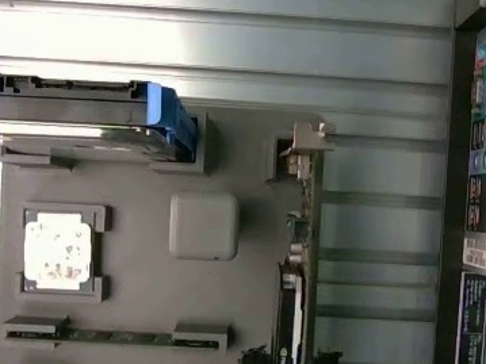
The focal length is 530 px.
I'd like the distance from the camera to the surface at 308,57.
37.5 cm

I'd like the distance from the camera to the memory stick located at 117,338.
34.5 cm

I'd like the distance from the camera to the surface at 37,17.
38.1 cm

